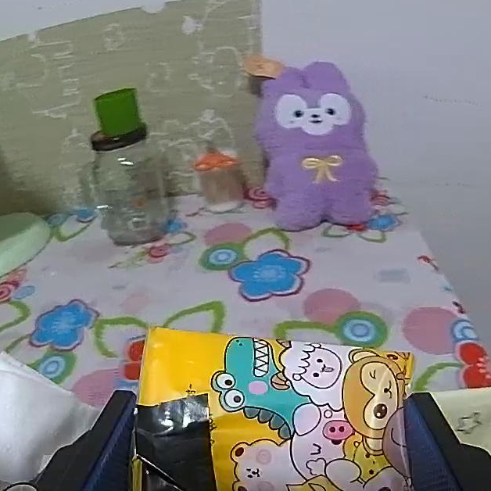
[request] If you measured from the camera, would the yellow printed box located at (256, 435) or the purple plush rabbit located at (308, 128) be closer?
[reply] the yellow printed box
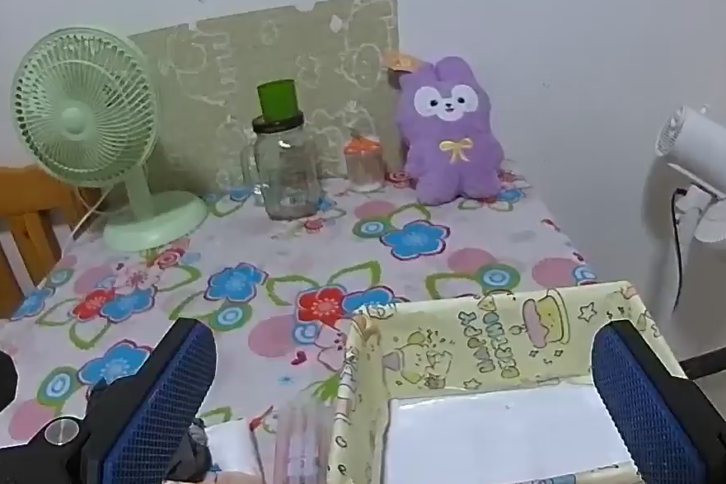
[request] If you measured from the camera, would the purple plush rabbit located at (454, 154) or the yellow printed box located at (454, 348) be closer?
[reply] the yellow printed box
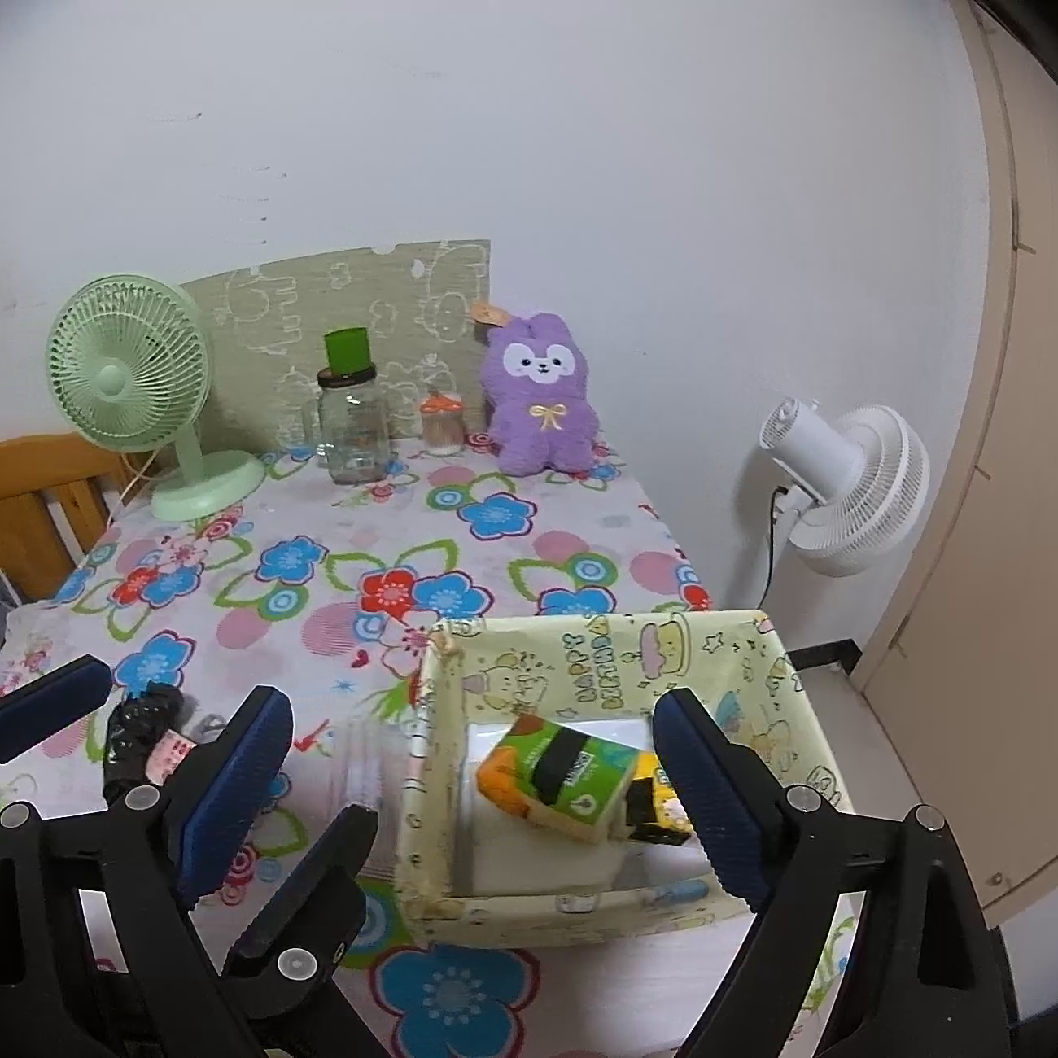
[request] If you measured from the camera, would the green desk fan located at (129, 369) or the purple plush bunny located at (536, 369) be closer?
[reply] the green desk fan
